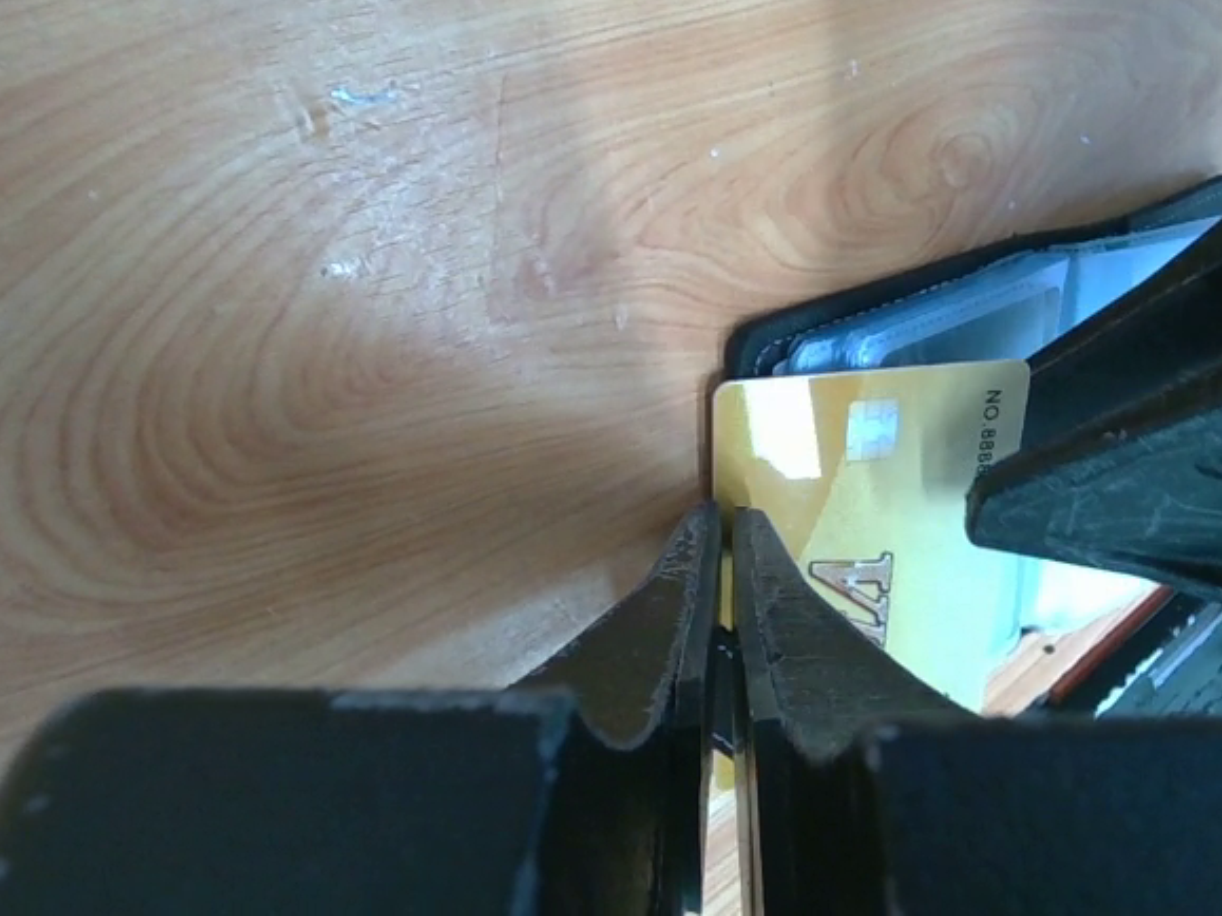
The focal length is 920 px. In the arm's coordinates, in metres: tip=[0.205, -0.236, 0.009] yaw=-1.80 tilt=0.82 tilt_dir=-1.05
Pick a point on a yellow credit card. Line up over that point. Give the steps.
Yellow credit card: at (851, 452)
Going straight down, the gripper lands at: (708, 514)
Gap right in the image ≈ 0.018 m
Gap up in the image ≈ 0.012 m
Image right, in the arm's axes = (cos(yaw), sin(yaw)) = (cos(-1.80), sin(-1.80)) = (-0.227, -0.974)
Image up, in the arm's axes = (-sin(yaw), cos(yaw)) = (0.974, -0.227)
Move = gap right × image right + gap up × image up = 0.018 × (-0.227, -0.974) + 0.012 × (0.974, -0.227) = (0.008, -0.020) m
Goal = tip + move = (0.205, -0.236) + (0.008, -0.020) = (0.213, -0.256) m
Length of the move = √(0.008² + (-0.020)²) = 0.022 m
Lined up before the move (within 0.02 m)? 0.022 ≥ 0.02, so no
